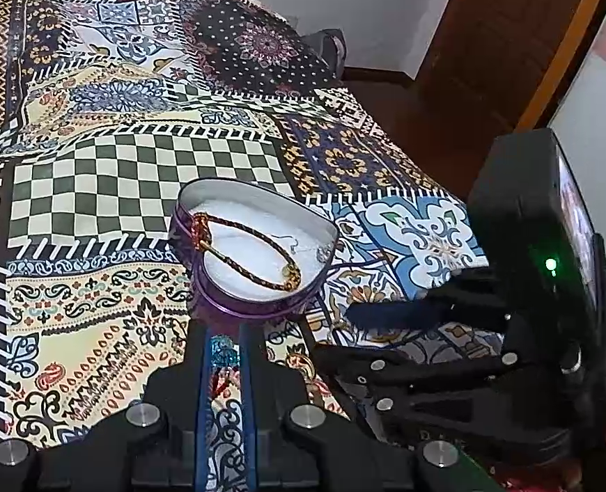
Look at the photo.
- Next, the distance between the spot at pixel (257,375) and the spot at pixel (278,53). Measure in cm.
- 67.2 centimetres.
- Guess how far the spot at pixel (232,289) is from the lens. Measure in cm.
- 21.0 centimetres.
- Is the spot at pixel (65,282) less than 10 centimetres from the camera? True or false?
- False.
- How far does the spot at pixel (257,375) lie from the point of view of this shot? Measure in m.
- 0.094 metres.
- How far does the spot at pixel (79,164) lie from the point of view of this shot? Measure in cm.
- 25.1 centimetres.
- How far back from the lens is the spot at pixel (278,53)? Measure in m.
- 0.667 metres.
